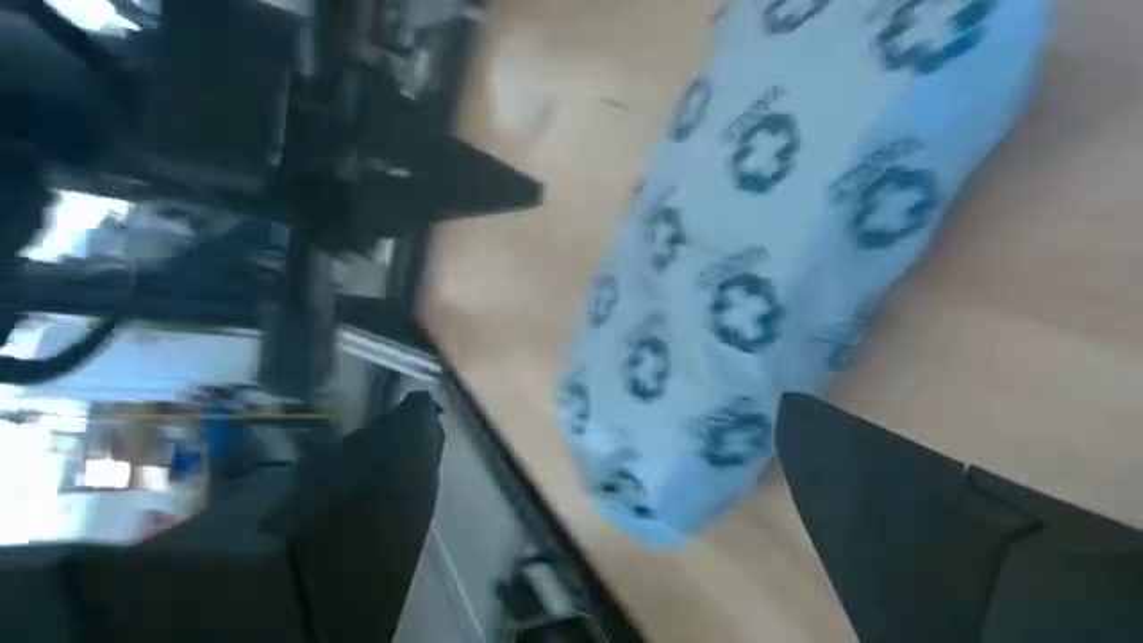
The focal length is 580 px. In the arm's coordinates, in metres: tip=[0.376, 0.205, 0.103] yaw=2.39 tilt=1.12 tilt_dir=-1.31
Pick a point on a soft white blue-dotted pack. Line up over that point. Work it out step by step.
Soft white blue-dotted pack: pixel (854, 99)
Going straight down, the gripper lands at: (947, 415)
Gap right in the picture: about 0.010 m (measured in the arm's xy plane; from this camera angle, the point appears left of the landing spot)
Gap up in the picture: about 0.079 m
Picture right, in the arm's axes = (cos(yaw), sin(yaw)) = (cos(2.39), sin(2.39)) = (-0.731, 0.683)
Picture up, in the arm's axes = (-sin(yaw), cos(yaw)) = (-0.683, -0.731)
Move = gap right * picture right + gap up * picture up = 0.010 * (-0.731, 0.683) + 0.079 * (-0.683, -0.731) = (-0.061, -0.051) m
Target = tip + move = (0.376, 0.205) + (-0.061, -0.051) = (0.315, 0.154) m
Distance to move = sqrt((-0.061)^2 + (-0.051)^2) = 0.080 m
Already lined up (within 0.02 m)? 0.080 >= 0.02, so no
